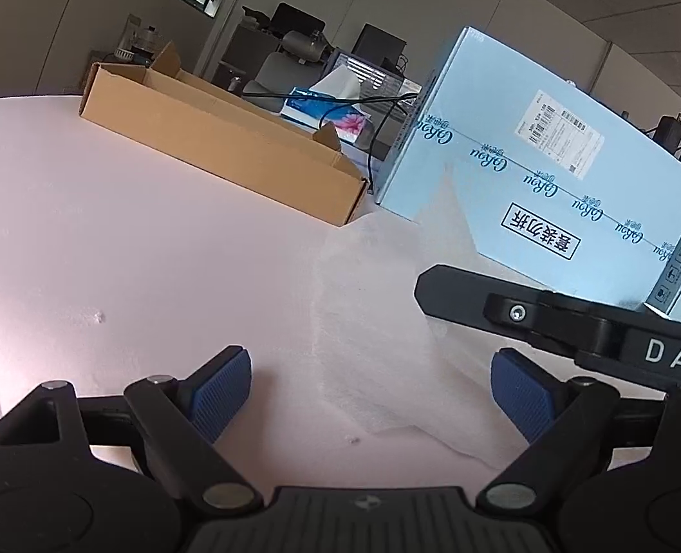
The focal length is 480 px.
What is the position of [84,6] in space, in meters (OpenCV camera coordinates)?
(-1.217, -1.219, 1.756)

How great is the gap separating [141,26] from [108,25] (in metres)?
0.408

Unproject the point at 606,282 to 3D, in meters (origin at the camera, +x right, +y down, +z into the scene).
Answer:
(0.418, 0.016, 0.682)

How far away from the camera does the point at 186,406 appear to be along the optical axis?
0.102 m

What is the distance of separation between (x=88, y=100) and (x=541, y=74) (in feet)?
1.842

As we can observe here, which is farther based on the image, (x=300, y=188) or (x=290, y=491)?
(x=300, y=188)

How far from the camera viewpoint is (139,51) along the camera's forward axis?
2221 mm

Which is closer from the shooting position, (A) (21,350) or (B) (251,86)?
(A) (21,350)

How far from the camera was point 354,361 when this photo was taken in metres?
0.228

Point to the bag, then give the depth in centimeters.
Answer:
(380, 337), 26.5 centimeters

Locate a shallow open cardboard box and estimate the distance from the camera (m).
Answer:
[219,144], 0.401 m

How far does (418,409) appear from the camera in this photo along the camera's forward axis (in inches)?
8.32

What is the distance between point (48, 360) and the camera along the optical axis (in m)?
0.131

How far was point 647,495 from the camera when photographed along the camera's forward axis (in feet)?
0.177

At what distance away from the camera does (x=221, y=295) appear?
227mm

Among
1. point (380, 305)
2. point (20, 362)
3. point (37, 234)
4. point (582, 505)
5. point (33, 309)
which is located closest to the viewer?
point (582, 505)

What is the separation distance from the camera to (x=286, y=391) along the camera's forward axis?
0.182 metres

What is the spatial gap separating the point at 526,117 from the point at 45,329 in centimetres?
63.0

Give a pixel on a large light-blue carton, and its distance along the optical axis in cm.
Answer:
(548, 189), 63.9 cm

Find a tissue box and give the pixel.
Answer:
(329, 112)

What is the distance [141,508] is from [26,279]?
14.1cm
